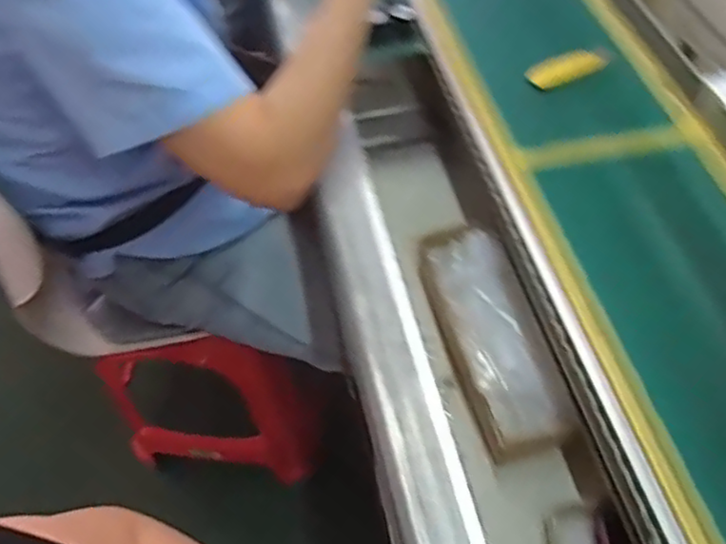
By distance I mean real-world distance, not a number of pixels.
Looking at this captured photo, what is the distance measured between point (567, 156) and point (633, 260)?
0.351 ft

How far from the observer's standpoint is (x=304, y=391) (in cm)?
114.5

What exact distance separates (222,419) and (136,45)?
1.225 m

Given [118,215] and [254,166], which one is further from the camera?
[118,215]

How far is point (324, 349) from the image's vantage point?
0.746 metres

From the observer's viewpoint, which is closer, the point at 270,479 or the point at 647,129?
the point at 647,129

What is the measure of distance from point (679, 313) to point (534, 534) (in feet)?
0.700

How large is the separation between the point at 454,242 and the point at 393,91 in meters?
0.247

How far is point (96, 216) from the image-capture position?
686mm

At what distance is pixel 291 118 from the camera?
0.521 meters

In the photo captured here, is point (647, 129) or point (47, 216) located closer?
point (647, 129)

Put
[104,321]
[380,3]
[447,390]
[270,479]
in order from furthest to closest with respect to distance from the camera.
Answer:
[270,479] → [104,321] → [380,3] → [447,390]

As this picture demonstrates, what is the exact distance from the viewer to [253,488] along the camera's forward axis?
46.24 inches

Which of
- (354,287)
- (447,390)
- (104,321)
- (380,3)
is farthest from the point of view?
(104,321)

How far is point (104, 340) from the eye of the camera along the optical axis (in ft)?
2.732

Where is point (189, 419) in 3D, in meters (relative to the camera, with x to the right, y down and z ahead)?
(-0.410, 0.351, 1.562)

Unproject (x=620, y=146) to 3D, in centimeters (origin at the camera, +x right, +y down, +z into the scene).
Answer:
(22.9, -11.1, 57.1)

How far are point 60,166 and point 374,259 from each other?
340 mm

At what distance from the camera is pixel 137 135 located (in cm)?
51.9

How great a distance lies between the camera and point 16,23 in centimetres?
47.9

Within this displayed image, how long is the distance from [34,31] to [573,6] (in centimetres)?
54.2

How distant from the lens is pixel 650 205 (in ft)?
1.802

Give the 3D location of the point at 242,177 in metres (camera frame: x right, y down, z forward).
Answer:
(-0.096, -0.075, 0.522)
